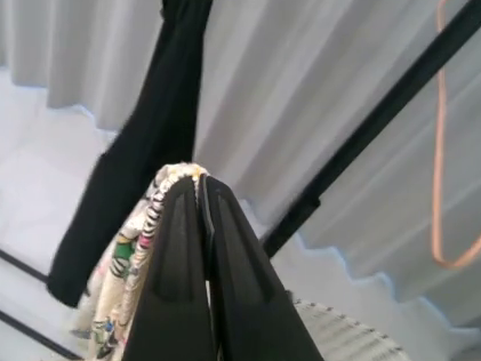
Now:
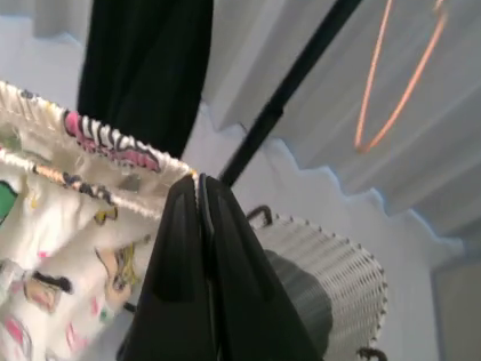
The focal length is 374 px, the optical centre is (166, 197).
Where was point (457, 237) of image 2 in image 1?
[475, 327]
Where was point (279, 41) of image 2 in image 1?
[288, 125]
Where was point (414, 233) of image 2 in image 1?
[426, 319]
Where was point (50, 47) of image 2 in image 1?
[64, 119]
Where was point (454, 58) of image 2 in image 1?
[459, 149]
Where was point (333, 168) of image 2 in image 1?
[340, 250]
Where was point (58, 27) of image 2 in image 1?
[73, 101]
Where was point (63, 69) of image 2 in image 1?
[75, 139]
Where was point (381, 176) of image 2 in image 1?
[390, 259]
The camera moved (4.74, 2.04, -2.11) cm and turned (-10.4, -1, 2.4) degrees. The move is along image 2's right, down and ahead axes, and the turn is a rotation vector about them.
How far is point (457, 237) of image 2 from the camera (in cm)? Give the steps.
Match in image 1: (475, 327)
Lens distortion: too large to triangulate
Depth ~ 138.7 cm
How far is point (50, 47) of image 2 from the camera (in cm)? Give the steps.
Match in image 1: (64, 119)
Lens distortion: small
Corrected for the turn = (64, 119) rotated by (10.4, 1, -2.4) degrees = (61, 50)
Parallax in x = 61 - 50 = 11 px
Pixels from centre = 61 - 166 = -105 px
Depth = (focal length * move right - pixels from centre * move ahead) / parallax = (374 * 4.74 - (-105) * (-2.11)) / 11 = (1772.76 - 221.55) / 11 = 1551.21 / 11 = 141.0 cm
